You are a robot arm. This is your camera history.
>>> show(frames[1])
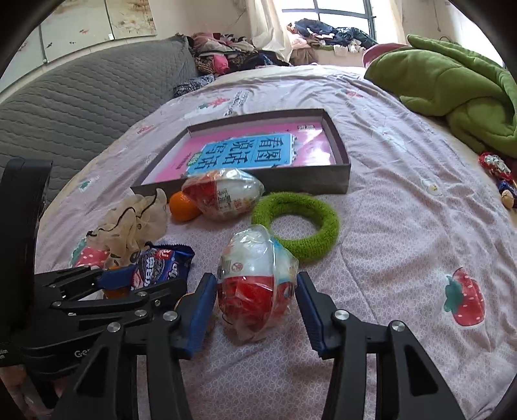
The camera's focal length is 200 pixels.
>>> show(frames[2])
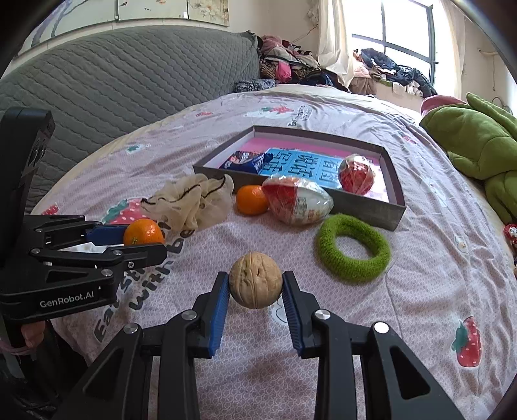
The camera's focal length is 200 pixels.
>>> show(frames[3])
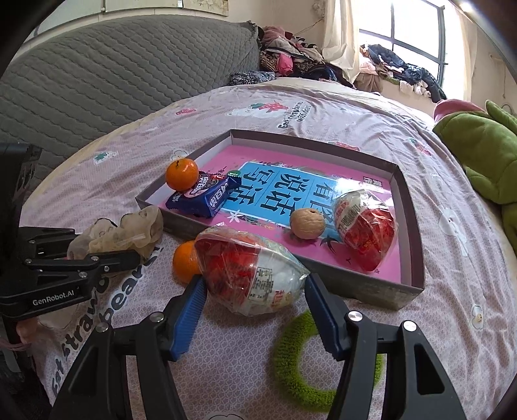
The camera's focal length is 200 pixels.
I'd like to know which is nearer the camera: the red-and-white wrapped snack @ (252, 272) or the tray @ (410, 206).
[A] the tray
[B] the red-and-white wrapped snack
B
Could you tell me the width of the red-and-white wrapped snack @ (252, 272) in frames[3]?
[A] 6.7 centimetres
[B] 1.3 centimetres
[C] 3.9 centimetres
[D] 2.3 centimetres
A
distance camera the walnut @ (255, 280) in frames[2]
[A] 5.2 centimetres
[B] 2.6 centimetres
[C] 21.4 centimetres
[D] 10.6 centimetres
D
